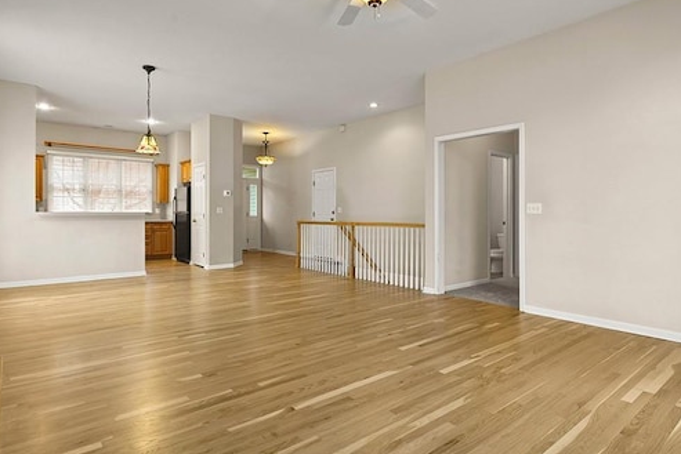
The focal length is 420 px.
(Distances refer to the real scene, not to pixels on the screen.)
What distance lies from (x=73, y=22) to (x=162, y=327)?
3.15 meters

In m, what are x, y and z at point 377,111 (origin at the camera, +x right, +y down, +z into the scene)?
(0.73, -2.25, 7.97)

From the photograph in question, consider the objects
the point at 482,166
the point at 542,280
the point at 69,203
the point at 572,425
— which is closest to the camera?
the point at 572,425

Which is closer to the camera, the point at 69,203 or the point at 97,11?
the point at 97,11

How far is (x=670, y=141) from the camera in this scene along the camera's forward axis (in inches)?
136

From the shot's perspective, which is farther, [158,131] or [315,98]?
[158,131]

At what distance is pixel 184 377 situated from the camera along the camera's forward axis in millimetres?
2955

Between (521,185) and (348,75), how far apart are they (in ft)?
9.23

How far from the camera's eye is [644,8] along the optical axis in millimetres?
3543

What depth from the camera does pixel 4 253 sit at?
6432 mm

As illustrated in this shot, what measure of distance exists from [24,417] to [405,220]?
6.29 meters

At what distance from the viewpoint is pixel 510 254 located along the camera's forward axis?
708cm

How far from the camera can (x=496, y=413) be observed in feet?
7.62

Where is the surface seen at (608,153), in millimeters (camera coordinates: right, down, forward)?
(2572, -703, 3837)

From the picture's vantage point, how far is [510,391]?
260 centimetres

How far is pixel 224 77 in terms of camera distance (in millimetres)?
5950

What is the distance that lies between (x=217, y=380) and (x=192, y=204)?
6915 mm

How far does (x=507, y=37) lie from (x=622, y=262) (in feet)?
8.51

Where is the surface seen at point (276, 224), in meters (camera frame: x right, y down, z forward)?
(-1.73, -0.10, 11.74)

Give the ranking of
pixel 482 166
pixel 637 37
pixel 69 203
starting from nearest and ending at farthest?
1. pixel 637 37
2. pixel 482 166
3. pixel 69 203

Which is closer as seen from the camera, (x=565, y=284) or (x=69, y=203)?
(x=565, y=284)

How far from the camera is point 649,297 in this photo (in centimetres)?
362

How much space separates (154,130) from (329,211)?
4.48 meters
